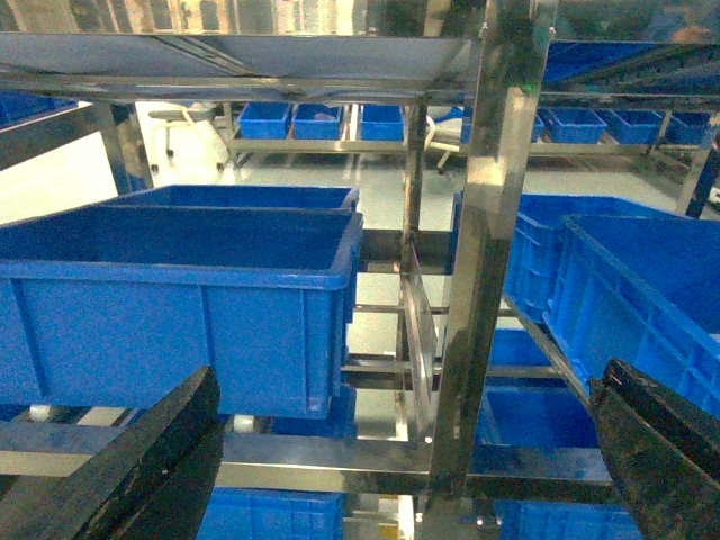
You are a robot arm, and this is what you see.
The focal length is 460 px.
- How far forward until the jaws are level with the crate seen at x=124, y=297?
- 30.4 cm.
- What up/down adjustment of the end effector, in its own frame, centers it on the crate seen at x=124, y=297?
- Down: 17.3 cm.
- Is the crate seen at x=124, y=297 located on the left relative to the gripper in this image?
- Yes.
